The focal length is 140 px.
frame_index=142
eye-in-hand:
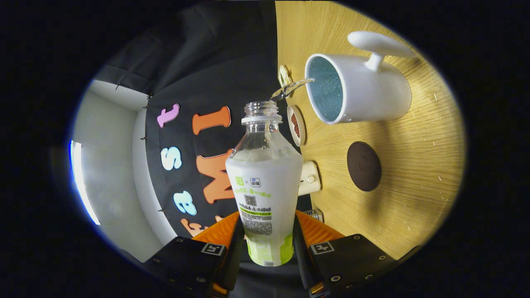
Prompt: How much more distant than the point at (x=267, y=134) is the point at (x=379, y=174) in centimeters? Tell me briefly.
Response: Around 3.6cm deeper.

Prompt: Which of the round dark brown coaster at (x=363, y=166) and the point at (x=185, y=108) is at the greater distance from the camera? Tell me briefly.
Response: the point at (x=185, y=108)

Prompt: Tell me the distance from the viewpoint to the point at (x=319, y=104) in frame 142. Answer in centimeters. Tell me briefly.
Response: About 11.0cm from the camera.

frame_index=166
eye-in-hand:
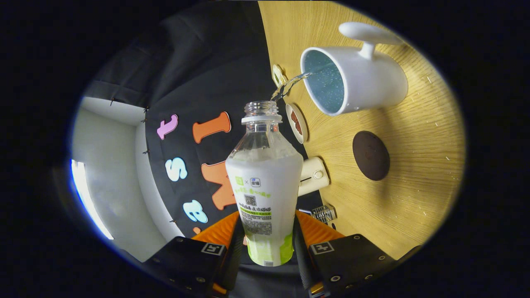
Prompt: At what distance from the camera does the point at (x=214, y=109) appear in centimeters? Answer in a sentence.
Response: That's 82.2cm.

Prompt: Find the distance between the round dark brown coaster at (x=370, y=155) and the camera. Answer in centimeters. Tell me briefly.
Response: Close to 16.4cm.

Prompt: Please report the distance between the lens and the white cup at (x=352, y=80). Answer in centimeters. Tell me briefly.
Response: About 5.7cm.

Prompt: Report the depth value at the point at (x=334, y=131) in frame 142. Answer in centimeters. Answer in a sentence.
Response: It's about 25.3cm away.

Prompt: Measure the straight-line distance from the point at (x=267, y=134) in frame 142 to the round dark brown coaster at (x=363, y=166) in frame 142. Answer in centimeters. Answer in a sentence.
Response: That's roughly 16.7cm.

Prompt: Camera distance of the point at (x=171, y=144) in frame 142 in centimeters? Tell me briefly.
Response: About 84.5cm from the camera.

